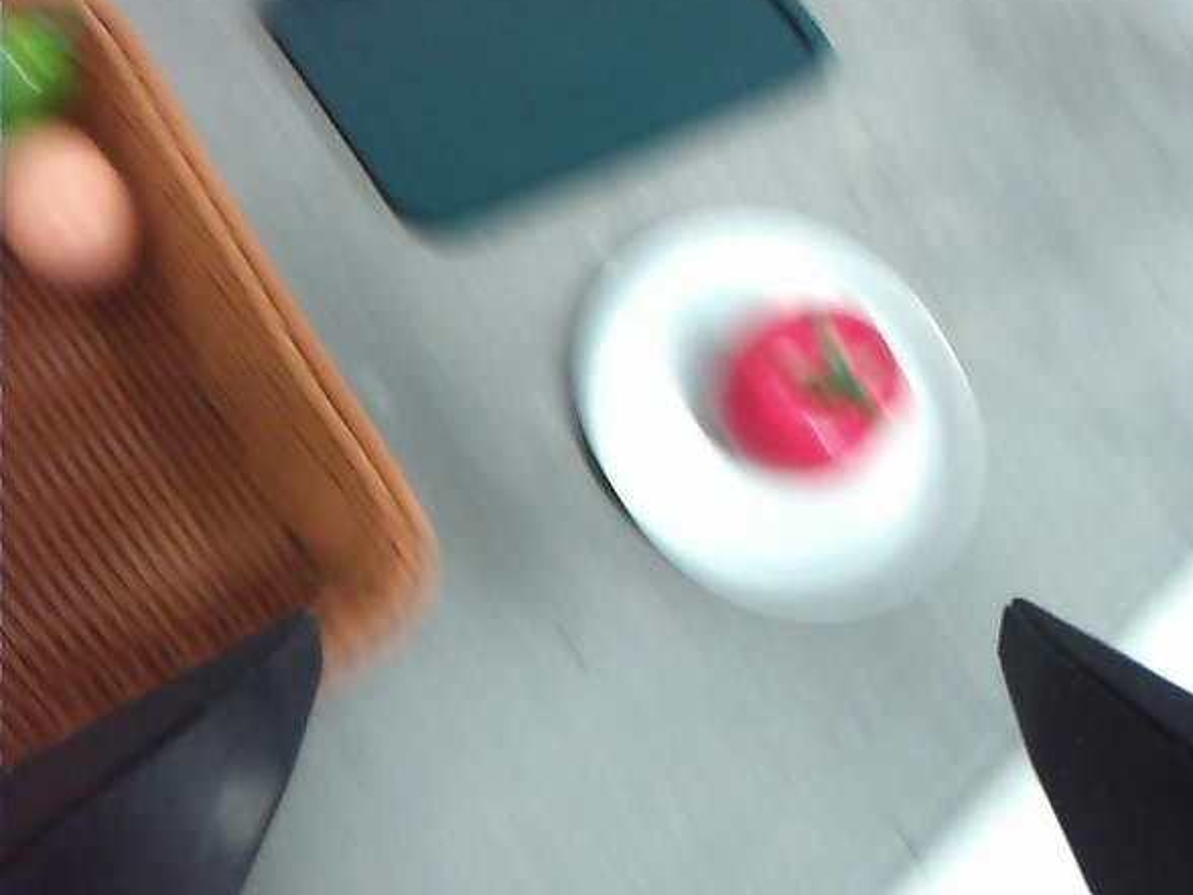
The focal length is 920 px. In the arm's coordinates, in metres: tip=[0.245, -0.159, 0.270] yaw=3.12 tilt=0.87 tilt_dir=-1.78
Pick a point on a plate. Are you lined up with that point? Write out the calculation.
Plate: pixel (650, 449)
Spot straight below the gripper: (523, 806)
Error right in the picture ≈ 0.045 m
Error up in the picture ≈ 0.143 m
Picture right, in the arm's axes = (cos(yaw), sin(yaw)) = (cos(3.12), sin(3.12)) = (-1.000, 0.022)
Picture up, in the arm's axes = (-sin(yaw), cos(yaw)) = (-0.022, -1.000)
Move = error right × picture right + error up × picture up = 0.045 × (-1.000, 0.022) + 0.143 × (-0.022, -1.000) = (-0.048, -0.142) m
Target = tip + move = (0.245, -0.159) + (-0.048, -0.142) = (0.197, -0.301) m
Distance to move = √((-0.048)² + (-0.142)²) = 0.150 m
Lined up (within 0.02 m)? 0.150 ≥ 0.02, so no
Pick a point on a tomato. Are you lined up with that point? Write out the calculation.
Tomato: pixel (814, 388)
Spot straight below the gripper: (523, 806)
Error right in the picture ≈ 0.103 m
Error up in the picture ≈ 0.151 m
Picture right, in the arm's axes = (cos(yaw), sin(yaw)) = (cos(3.12), sin(3.12)) = (-1.000, 0.022)
Picture up, in the arm's axes = (-sin(yaw), cos(yaw)) = (-0.022, -1.000)
Move = error right × picture right + error up × picture up = 0.103 × (-1.000, 0.022) + 0.151 × (-0.022, -1.000) = (-0.106, -0.149) m
Target = tip + move = (0.245, -0.159) + (-0.106, -0.149) = (0.139, -0.308) m
Distance to move = √((-0.106)² + (-0.149)²) = 0.183 m
Lined up (within 0.02 m)? 0.183 ≥ 0.02, so no
